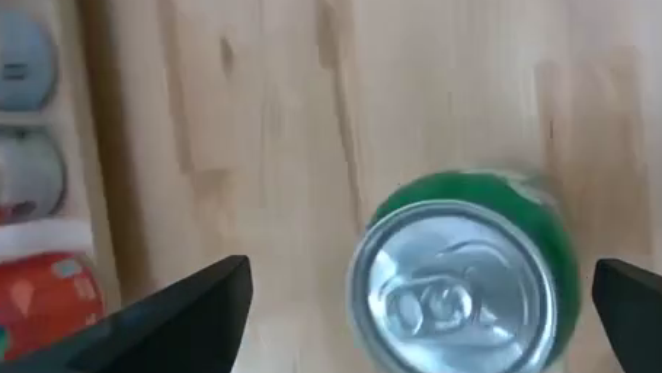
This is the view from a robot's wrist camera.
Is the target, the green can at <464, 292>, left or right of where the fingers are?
Right
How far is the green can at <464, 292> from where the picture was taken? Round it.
12 centimeters
